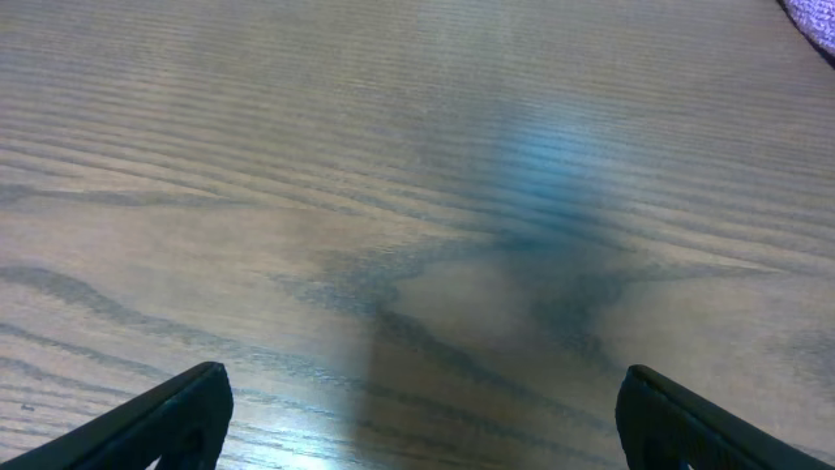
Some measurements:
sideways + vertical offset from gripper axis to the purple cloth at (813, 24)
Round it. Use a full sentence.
Move 9 in to the right and 3 in up to align with the purple cloth.
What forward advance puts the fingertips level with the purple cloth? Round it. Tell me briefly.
Approx. 8 in.
